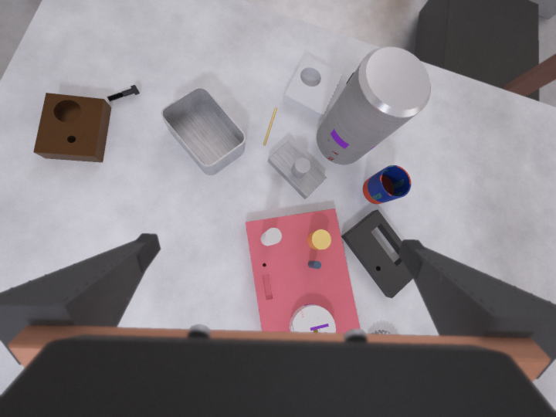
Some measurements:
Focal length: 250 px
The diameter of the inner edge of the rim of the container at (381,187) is 35 millimetres.
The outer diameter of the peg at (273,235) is 15 millimetres.
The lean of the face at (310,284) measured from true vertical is 90 deg.
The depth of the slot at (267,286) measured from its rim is 3 millimetres.
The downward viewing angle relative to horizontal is 76 deg.
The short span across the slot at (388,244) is 18 millimetres.
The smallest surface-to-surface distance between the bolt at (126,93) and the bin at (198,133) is 47 millimetres.
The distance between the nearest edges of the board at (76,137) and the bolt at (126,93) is 5 millimetres.
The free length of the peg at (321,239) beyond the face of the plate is 18 millimetres.
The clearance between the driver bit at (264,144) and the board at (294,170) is 16 millimetres.
